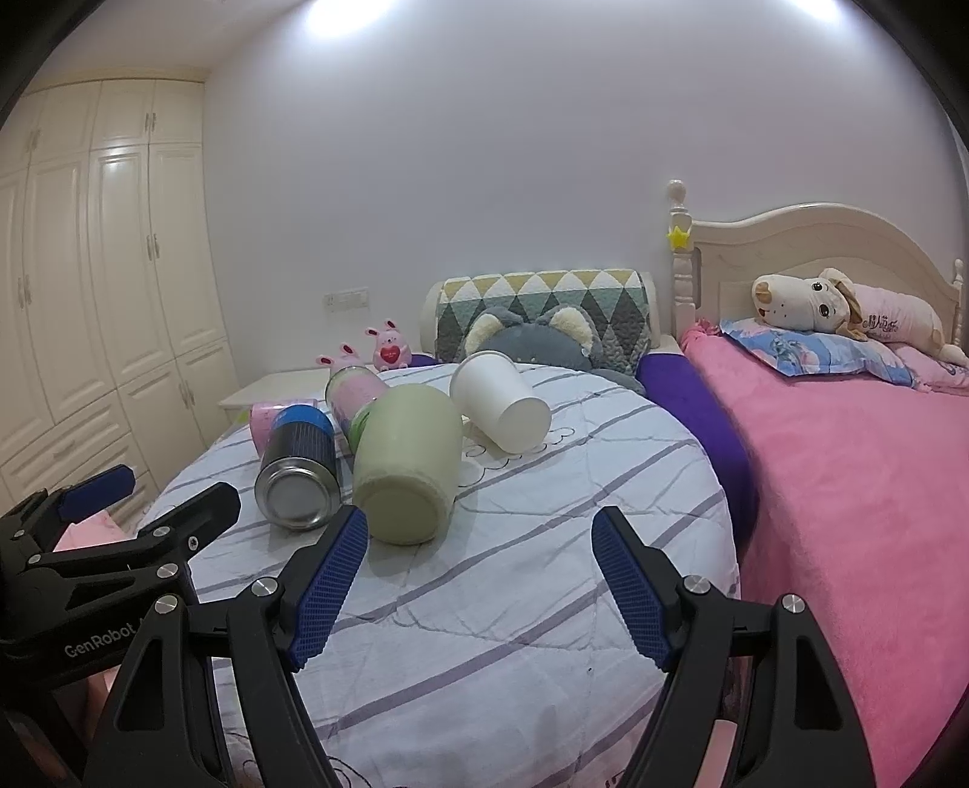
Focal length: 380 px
* **farther from camera (the striped cloth vs the white paper cup at pixel column 489, row 390):** The white paper cup.
* **the plush dog at pixel column 775, row 302 camera range:** 756 mm.
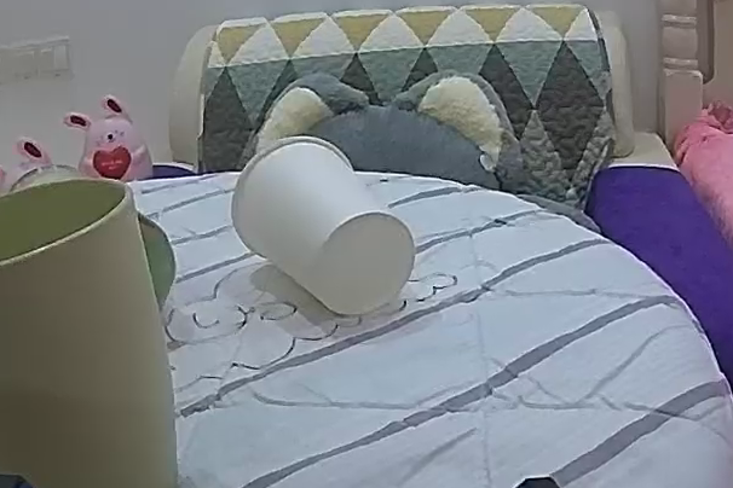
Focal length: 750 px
* **farther from camera (the pale green cup at pixel column 30, row 311 vs the white paper cup at pixel column 306, row 213):** The white paper cup.
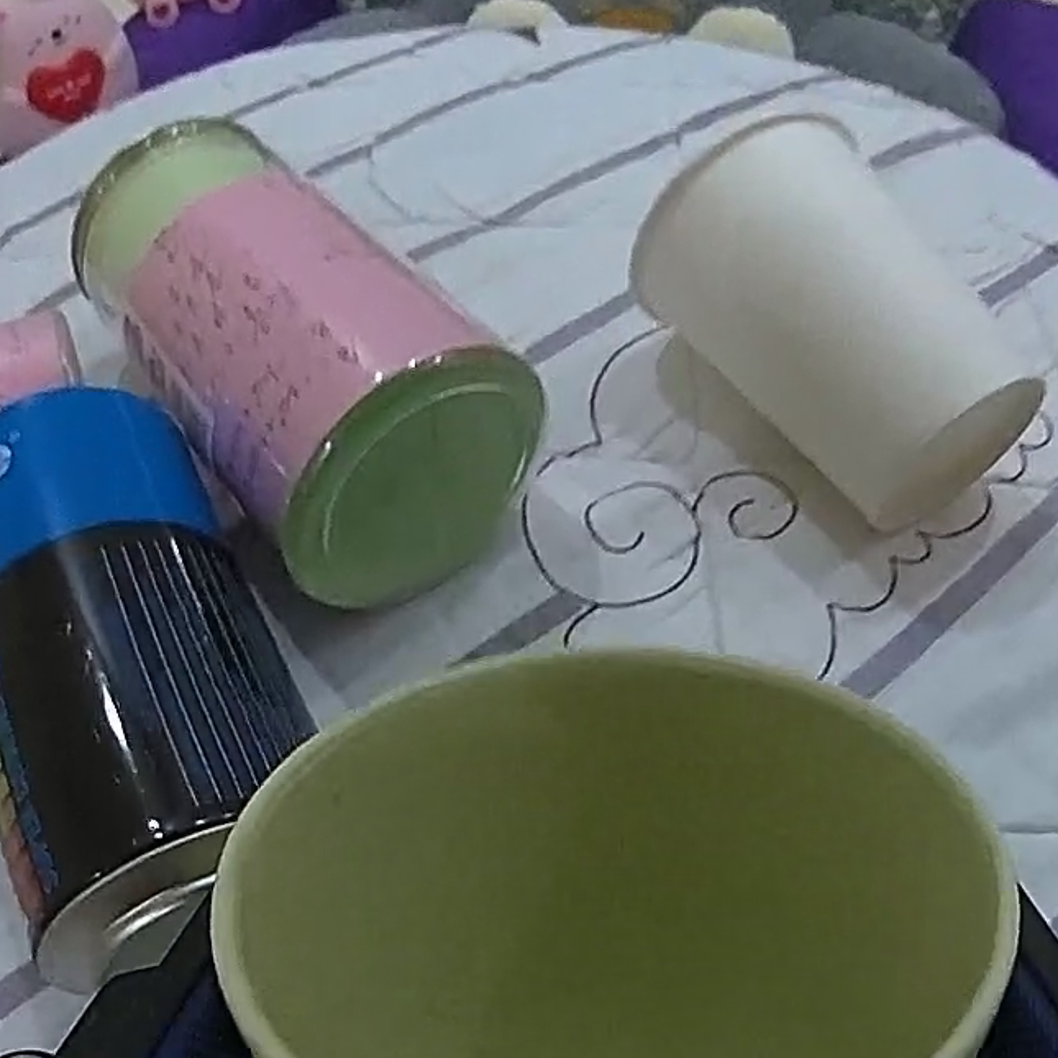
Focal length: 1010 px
* **farther from camera (the green lid at pixel column 399, row 499 vs the black-and-blue CoolTowel can):** The green lid.
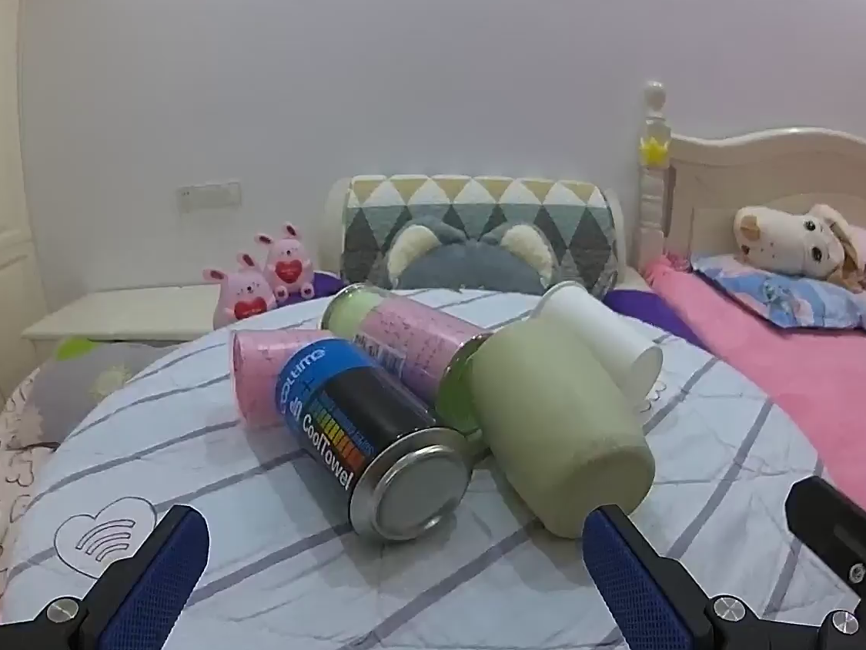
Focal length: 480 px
* **farther from camera (the pink roll at pixel column 259, row 353 vs the cup at pixel column 563, row 433):** The pink roll.
